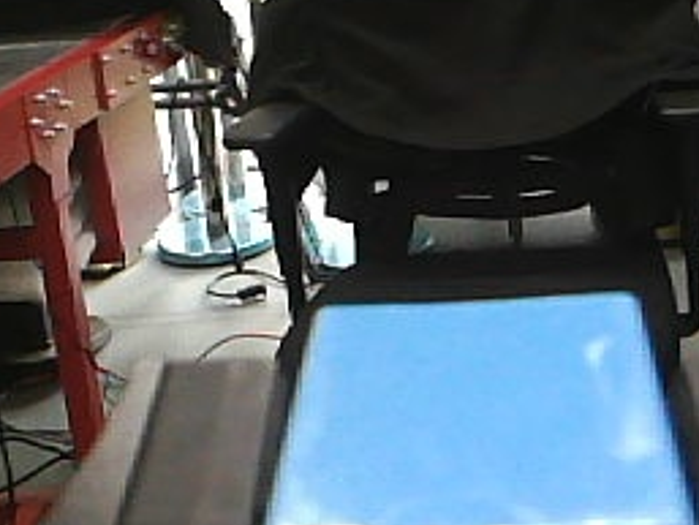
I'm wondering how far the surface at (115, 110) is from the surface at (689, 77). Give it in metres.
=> It comes to 0.900 m.
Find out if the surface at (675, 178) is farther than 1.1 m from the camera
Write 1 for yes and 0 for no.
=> 1
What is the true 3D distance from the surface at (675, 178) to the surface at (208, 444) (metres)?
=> That's roughly 1.612 m.
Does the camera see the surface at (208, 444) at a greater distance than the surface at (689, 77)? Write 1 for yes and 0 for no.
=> 0
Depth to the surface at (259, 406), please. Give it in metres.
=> Roughly 0.101 m from the viewpoint.
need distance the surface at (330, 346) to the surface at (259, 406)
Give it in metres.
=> It's about 0.007 m.
